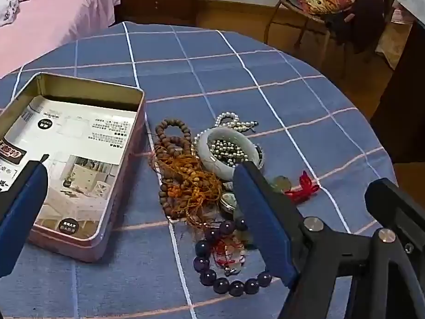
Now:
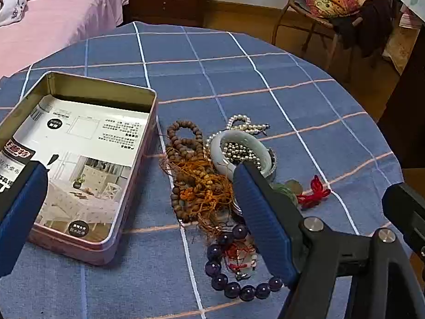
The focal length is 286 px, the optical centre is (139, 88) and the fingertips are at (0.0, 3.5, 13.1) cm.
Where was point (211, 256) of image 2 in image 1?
[199, 252]
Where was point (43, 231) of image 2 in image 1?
[35, 229]
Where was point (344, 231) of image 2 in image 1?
[342, 230]
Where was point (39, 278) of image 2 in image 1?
[32, 275]
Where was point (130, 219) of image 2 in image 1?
[119, 216]
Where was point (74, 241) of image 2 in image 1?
[64, 238]
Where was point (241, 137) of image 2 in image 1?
[229, 134]
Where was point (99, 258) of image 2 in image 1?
[89, 255]
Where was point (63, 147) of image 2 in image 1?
[53, 146]
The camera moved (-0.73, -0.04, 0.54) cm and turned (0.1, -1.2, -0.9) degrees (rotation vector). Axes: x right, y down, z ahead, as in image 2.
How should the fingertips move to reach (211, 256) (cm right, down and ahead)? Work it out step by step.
Match in image 1: (199, 252)
Lens distortion: too large to triangulate
Depth by eye ≈ 21.0 cm
Right of the camera ≈ 6.3 cm
Down from the camera ≈ 14.5 cm
Offset = (right, down, depth) − fingertips = (6.3, 14.5, 21.0) − (0.0, 3.5, 13.1) = (6.3, 11.0, 7.9) cm
Would closing now pinch that exact spot? no
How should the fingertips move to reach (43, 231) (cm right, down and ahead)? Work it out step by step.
Match in image 1: (35, 229)
Lens distortion: too large to triangulate
Depth by eye ≈ 19.5 cm
Right of the camera ≈ -7.5 cm
Down from the camera ≈ 11.2 cm
Offset = (right, down, depth) − fingertips = (-7.5, 11.2, 19.5) − (0.0, 3.5, 13.1) = (-7.5, 7.7, 6.4) cm
Would closing now pinch that exact spot? no
